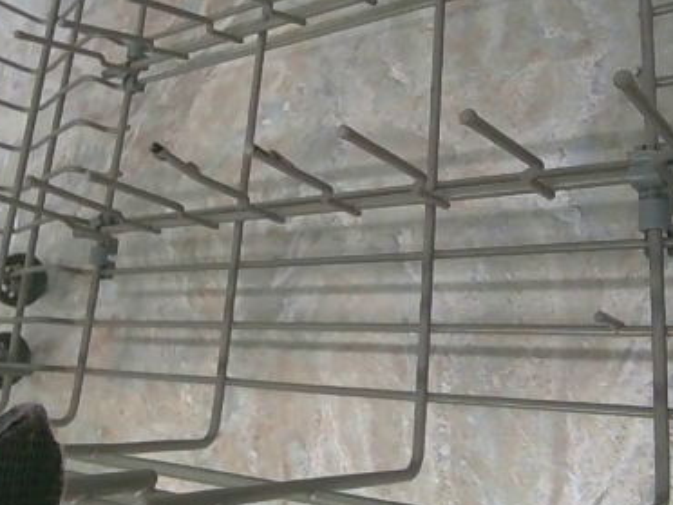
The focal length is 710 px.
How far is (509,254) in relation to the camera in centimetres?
29.9

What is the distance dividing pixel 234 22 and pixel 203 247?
14.3 centimetres

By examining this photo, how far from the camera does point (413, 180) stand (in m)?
0.336

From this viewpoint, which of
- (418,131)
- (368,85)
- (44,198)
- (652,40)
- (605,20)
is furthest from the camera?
(44,198)

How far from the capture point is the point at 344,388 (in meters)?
0.317

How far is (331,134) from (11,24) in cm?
40.9

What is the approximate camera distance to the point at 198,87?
44.9cm

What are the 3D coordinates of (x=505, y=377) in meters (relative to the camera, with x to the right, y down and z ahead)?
(0.069, 0.050, 0.290)

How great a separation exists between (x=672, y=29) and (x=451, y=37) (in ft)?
0.345

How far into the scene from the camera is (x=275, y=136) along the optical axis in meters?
0.398

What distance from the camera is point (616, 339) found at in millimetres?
266

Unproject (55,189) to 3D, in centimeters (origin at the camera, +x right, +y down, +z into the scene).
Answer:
(-19.1, -4.4, 49.3)

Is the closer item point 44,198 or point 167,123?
point 167,123

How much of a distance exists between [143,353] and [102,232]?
0.074 m

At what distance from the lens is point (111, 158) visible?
19.27 inches

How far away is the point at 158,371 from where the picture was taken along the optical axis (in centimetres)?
41.6

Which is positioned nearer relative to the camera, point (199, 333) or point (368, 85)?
point (368, 85)

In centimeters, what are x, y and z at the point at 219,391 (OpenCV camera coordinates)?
(-6.0, 7.1, 38.1)

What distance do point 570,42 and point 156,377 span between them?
0.272 meters

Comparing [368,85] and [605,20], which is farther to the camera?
[368,85]

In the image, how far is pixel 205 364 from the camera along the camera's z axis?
0.395 m

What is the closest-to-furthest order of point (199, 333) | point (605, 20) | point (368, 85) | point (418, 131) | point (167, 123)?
point (605, 20) < point (418, 131) < point (368, 85) < point (199, 333) < point (167, 123)

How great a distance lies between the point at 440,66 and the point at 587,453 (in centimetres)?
18.5
